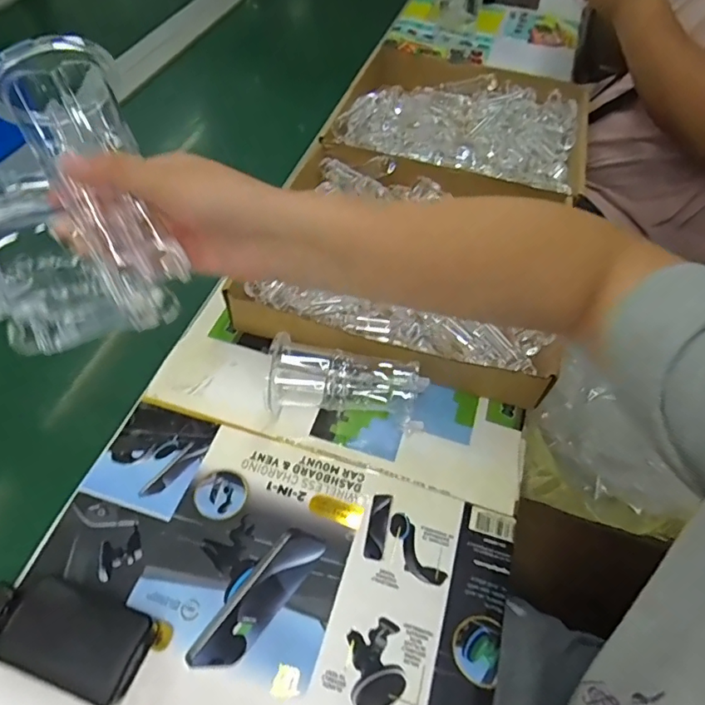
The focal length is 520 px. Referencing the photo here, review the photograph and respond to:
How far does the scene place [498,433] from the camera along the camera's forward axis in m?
0.467

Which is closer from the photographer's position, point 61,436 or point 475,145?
point 475,145

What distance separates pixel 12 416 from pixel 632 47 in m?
1.072

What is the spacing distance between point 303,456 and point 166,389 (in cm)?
14.0

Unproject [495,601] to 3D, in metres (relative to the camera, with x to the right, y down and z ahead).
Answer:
(0.104, 0.181, 0.381)

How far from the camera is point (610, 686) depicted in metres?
0.306

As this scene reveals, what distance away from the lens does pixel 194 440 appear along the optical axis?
1.473ft

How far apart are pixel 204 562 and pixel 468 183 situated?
48.8cm

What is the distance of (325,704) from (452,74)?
80.4 centimetres

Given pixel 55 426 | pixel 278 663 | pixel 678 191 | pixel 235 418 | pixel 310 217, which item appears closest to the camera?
pixel 310 217

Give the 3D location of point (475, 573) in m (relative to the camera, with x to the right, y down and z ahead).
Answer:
(0.093, 0.165, 0.393)

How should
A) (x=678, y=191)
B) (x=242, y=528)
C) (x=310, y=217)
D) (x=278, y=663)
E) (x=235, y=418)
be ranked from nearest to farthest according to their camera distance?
(x=310, y=217)
(x=278, y=663)
(x=242, y=528)
(x=235, y=418)
(x=678, y=191)

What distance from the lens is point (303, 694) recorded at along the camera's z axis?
1.120ft

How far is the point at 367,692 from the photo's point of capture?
343 mm

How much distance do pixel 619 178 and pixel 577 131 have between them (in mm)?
147

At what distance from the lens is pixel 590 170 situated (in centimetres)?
84.0

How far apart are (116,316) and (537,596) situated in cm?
50.0

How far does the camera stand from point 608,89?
96.8 centimetres

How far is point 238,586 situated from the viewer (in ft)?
1.246

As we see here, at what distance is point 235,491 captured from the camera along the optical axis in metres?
0.423

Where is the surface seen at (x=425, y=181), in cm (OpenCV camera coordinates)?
(8.5, -19.9, 61.1)

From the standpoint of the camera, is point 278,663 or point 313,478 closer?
point 278,663

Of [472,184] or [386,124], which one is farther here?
[386,124]
